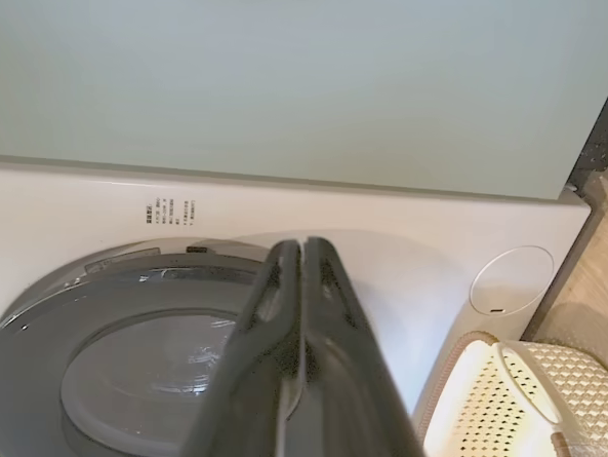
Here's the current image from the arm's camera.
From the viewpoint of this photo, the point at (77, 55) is 0.394 m away.
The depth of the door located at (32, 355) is 0.555 m.
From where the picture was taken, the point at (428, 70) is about 0.448 m away.
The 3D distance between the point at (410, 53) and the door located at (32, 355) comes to 0.504 m.
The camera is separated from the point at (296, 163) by 0.480 m.
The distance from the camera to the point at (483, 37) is 0.439 m.
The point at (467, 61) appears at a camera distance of 0.449 m.
